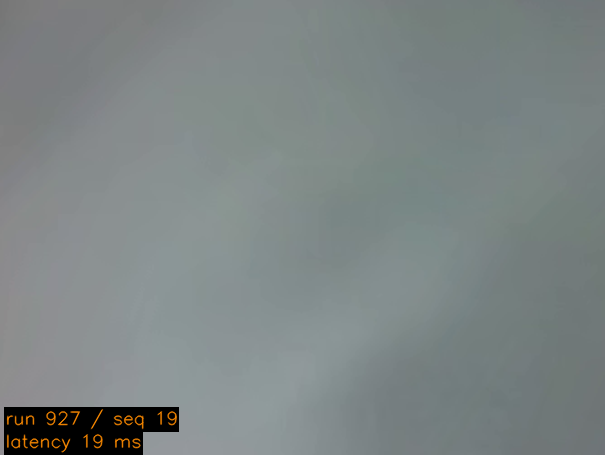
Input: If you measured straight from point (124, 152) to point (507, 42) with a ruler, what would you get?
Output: approximately 2.8 inches
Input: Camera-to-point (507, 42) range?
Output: approximately 7.4 inches
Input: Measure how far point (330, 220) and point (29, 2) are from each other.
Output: approximately 2.7 inches
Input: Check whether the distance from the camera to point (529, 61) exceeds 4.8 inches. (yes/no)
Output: yes
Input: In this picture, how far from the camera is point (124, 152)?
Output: approximately 8.0 inches
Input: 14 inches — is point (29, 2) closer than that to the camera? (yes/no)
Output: yes
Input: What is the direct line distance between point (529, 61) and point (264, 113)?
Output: approximately 1.9 inches
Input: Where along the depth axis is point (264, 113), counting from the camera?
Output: approximately 7.8 inches
